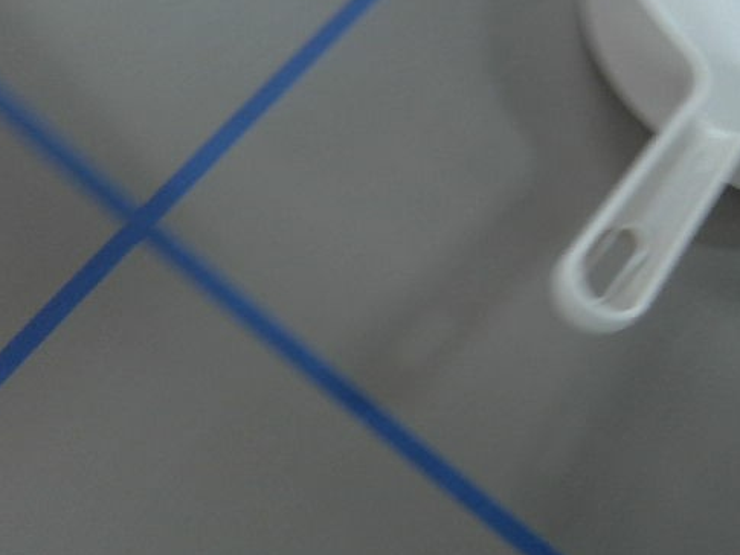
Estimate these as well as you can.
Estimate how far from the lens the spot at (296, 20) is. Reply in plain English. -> Its depth is about 34.6 centimetres.
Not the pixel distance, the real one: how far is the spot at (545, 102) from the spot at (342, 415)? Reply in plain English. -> Looks like 18.0 centimetres.
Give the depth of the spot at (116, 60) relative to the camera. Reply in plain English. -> It's about 33.7 centimetres away.
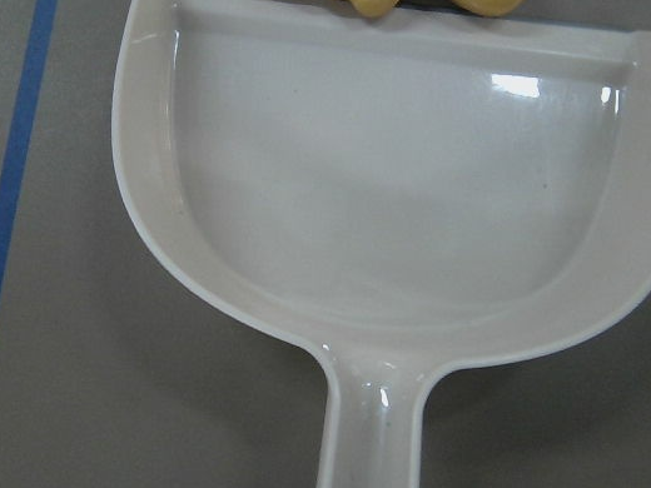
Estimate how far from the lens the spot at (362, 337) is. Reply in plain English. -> Its depth is about 23.4 centimetres.
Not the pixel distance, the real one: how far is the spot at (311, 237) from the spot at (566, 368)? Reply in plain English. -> Looks like 12.5 centimetres.
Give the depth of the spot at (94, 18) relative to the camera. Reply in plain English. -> It's about 27.5 centimetres away.
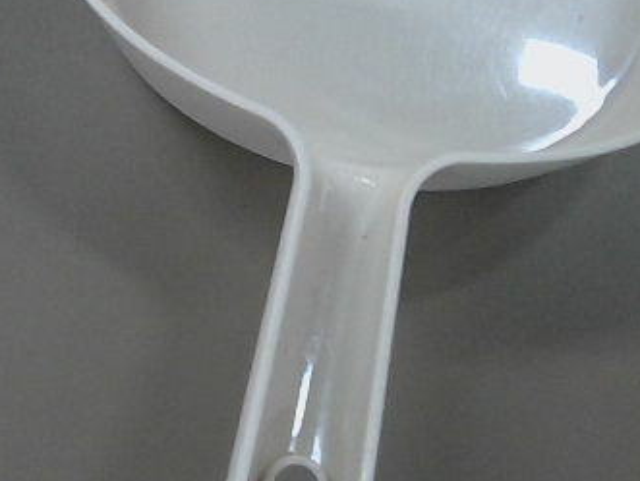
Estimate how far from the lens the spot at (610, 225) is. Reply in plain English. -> Its depth is about 30.6 centimetres.
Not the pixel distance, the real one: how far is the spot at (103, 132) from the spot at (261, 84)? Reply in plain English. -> Looks like 5.4 centimetres.
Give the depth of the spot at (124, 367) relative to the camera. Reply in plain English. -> It's about 27.7 centimetres away.
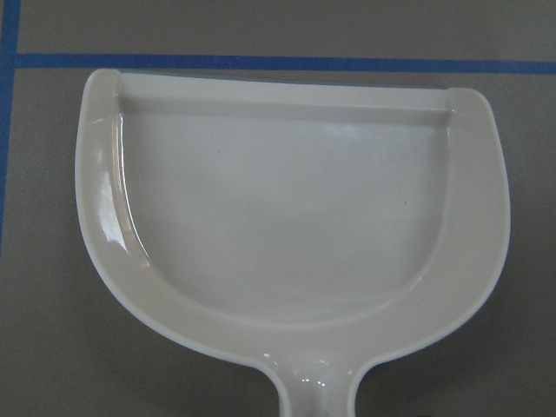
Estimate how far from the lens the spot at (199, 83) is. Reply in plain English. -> Its depth is about 25.2 centimetres.
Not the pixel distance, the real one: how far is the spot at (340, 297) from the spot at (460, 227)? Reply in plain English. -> Looks like 8.6 centimetres.
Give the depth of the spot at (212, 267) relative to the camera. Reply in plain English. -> It's about 23.4 centimetres away.
